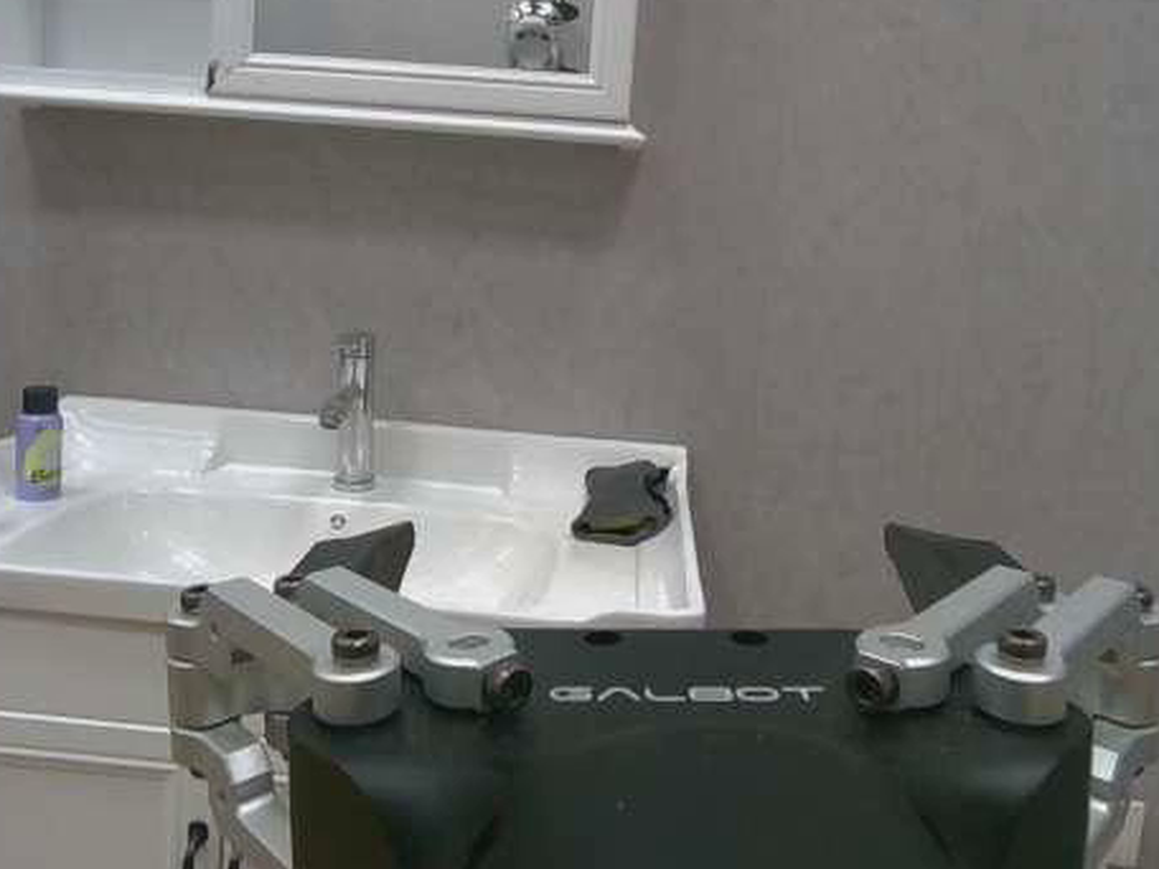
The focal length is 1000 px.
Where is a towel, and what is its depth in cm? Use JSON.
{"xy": [623, 499], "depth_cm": 110.0}
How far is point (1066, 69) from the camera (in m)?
1.15
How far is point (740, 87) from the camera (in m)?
1.19
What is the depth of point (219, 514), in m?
1.15
